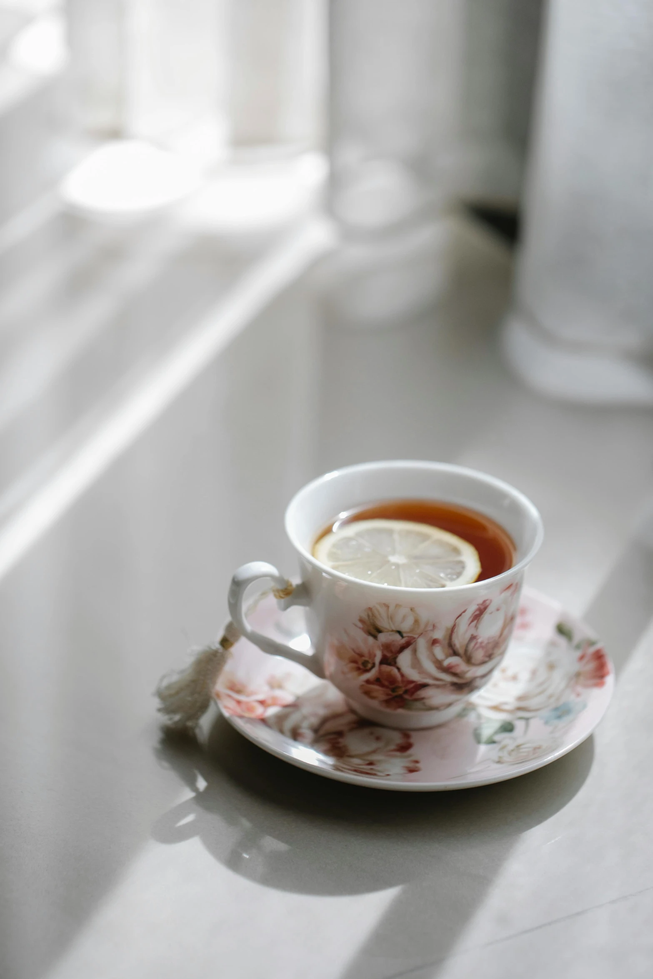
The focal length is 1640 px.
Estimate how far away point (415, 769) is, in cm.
57.3
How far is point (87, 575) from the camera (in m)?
0.726
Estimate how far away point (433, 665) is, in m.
0.573
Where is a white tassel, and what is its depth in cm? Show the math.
Position in the image: (194, 684)
Edges: (166, 726), (234, 625)
Apparent span = √((234 - 166)² + (726 - 625)²) = 122 px
True span ≈ 4.5 cm
Depth = focal length × true span / apparent span = 1640 × 4.5 / 122 = 60.5 cm
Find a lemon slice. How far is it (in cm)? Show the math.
Position in the image: (399, 553)
Edges: (315, 545), (480, 563)
Apparent span = √((480 - 315)² + (563 - 545)²) = 166 px
True span ≈ 6.0 cm
Depth = focal length × true span / apparent span = 1640 × 6.0 / 166 = 59.3 cm
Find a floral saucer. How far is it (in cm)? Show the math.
Position in the image: (447, 753)
Edges: (224, 715), (609, 700)
Apparent span = √((609 - 224)² + (715 - 700)²) = 385 px
True span ≈ 14.1 cm
Depth = focal length × true span / apparent span = 1640 × 14.1 / 385 = 60.1 cm
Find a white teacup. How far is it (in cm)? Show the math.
Position in the image: (399, 622)
Edges: (306, 666), (529, 501)
Apparent span = √((529 - 306)² + (666 - 501)²) = 277 px
True span ≈ 9.8 cm
Depth = focal length × true span / apparent span = 1640 × 9.8 / 277 = 58.0 cm
